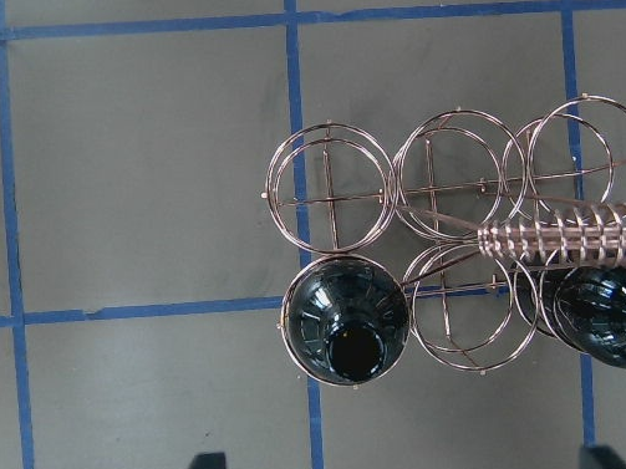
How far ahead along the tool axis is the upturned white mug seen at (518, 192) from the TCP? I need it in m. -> no upturned white mug visible
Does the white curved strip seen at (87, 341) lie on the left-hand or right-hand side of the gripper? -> not in this picture
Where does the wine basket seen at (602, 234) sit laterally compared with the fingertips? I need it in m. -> right: 0.061 m
